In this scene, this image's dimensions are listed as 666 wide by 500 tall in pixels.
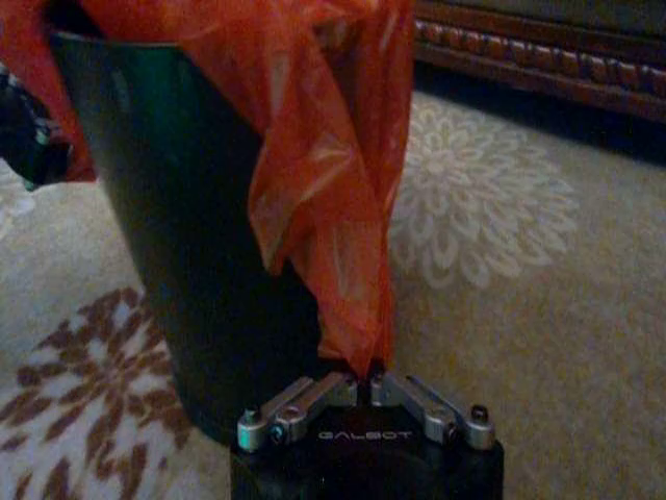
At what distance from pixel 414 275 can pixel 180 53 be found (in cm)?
34.7

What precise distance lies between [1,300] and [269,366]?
39.0 centimetres

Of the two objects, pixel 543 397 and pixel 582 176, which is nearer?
pixel 543 397

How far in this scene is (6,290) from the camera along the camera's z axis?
1.382 feet

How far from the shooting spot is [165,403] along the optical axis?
13.03 inches

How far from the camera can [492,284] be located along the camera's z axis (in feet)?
1.414

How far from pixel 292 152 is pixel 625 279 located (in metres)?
0.475

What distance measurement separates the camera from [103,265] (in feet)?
1.482

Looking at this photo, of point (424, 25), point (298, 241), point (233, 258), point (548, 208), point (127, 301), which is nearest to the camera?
point (298, 241)

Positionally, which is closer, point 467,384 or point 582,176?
point 467,384

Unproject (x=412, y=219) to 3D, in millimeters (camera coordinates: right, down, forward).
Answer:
(115, -42, 515)

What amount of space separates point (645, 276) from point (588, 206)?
120mm

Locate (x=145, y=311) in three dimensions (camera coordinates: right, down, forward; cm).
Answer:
(-22.9, 5.0, 40.3)

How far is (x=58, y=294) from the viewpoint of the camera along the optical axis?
419mm

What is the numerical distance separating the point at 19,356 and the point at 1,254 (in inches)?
6.90

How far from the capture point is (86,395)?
33.5 centimetres

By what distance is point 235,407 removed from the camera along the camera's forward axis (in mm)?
282

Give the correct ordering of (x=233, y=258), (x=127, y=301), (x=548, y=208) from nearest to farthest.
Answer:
(x=233, y=258) → (x=127, y=301) → (x=548, y=208)

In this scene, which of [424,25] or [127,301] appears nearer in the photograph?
[127,301]

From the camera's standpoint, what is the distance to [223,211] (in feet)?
0.638

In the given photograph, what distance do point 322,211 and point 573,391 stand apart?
323 mm

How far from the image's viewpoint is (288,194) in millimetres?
167

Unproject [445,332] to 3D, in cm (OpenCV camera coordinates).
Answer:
(12.5, 6.5, 38.7)
